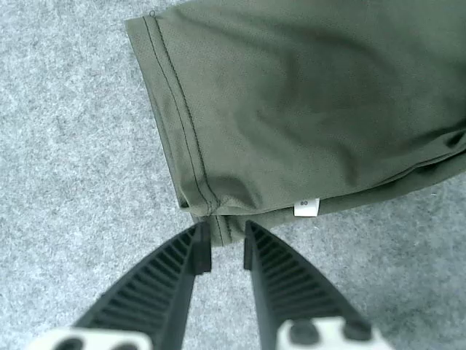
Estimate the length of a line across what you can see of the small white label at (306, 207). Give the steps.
True size ≈ 1.7 cm
Edges: (293, 207), (318, 207)
Size in pixels = 318 − 293 = 25 px
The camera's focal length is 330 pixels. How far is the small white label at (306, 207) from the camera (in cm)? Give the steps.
Depth = focal length × true size / size in pixels = 330 × 1.7 / 25 = 22.4 cm
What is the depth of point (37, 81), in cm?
23.9
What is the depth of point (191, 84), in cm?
22.4
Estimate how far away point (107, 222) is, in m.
0.24
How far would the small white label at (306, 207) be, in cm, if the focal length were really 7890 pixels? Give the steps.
Depth = focal length × true size / size in pixels = 7890 × 1.7 / 25 = 536.5 cm
